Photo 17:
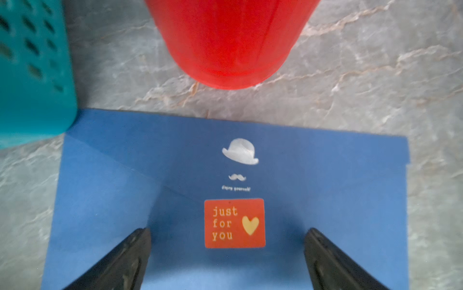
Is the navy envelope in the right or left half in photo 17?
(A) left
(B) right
(A) left
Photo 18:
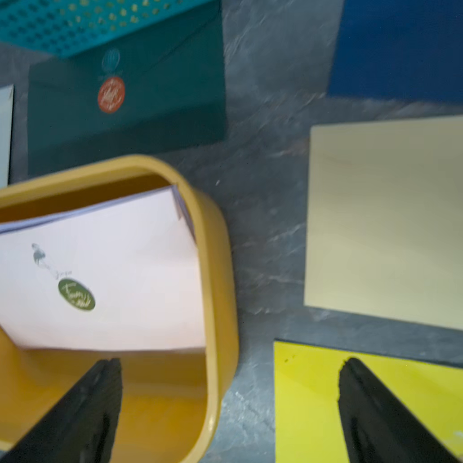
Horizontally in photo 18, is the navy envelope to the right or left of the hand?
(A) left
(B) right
(B) right
